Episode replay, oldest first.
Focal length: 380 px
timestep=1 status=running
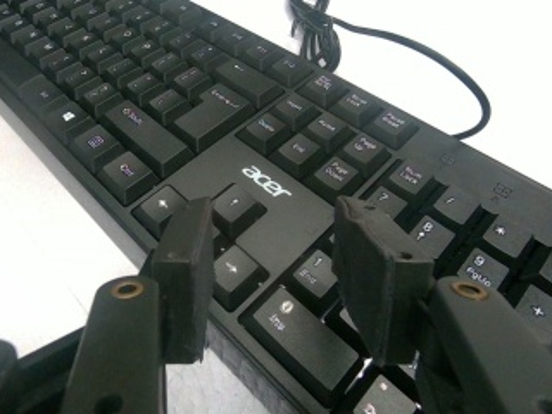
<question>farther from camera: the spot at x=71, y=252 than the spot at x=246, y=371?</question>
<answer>Yep</answer>
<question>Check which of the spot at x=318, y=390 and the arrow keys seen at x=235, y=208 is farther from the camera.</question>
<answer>The arrow keys seen at x=235, y=208</answer>
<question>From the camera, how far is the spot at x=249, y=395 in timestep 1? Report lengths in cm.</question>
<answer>12.1 centimetres</answer>
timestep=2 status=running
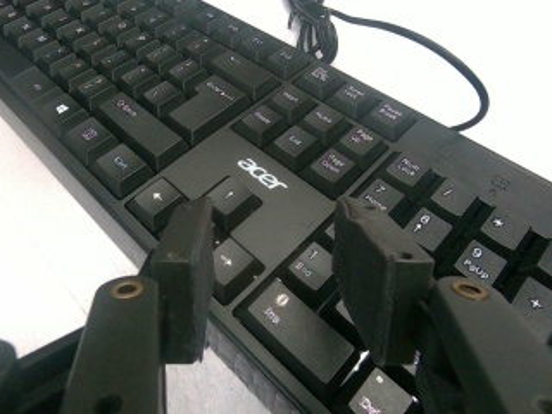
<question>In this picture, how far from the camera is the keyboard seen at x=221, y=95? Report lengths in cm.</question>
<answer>17.0 centimetres</answer>
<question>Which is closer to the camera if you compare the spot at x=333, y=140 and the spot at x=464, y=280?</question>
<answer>The spot at x=464, y=280</answer>
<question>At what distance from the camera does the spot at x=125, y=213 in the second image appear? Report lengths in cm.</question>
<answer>13.8 centimetres</answer>
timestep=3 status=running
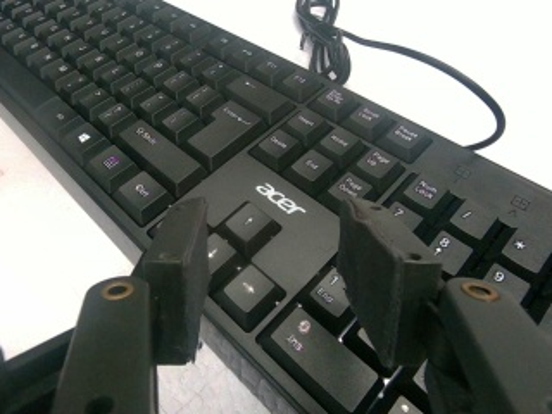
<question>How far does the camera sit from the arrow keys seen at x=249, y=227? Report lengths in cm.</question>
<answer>14.2 centimetres</answer>
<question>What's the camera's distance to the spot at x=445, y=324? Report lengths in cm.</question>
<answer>6.7 centimetres</answer>
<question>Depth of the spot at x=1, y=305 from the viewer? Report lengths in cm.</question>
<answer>14.0 centimetres</answer>
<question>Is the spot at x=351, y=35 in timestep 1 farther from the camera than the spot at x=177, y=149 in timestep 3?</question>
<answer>Yep</answer>
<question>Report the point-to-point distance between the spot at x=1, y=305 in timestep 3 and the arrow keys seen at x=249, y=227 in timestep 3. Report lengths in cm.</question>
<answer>10.5 centimetres</answer>
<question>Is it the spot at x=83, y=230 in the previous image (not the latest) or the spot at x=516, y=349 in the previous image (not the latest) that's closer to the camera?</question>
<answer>The spot at x=516, y=349 in the previous image (not the latest)</answer>
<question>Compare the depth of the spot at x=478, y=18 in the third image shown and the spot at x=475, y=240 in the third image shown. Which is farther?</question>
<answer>The spot at x=478, y=18 in the third image shown</answer>
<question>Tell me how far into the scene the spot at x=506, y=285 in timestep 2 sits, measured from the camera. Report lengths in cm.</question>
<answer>13.1 centimetres</answer>
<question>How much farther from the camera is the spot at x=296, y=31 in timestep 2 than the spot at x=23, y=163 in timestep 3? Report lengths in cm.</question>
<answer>5.6 centimetres</answer>
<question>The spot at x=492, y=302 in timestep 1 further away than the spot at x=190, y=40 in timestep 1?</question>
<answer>Nope</answer>
